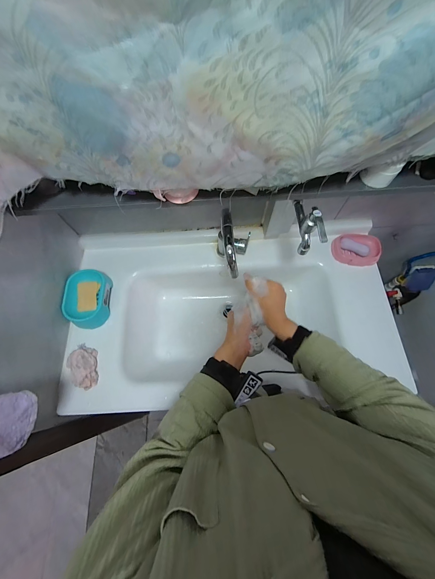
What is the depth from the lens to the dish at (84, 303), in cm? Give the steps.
Edge pixels: (87, 269), (87, 329)
Real span across the view ≈ 17.2 cm
Span in pixels = 329 − 269 = 60 px
Focal length ≈ 240 px
Depth = focal length × real span / span in pixels = 240 × 17.2 / 60 = 68.8 cm
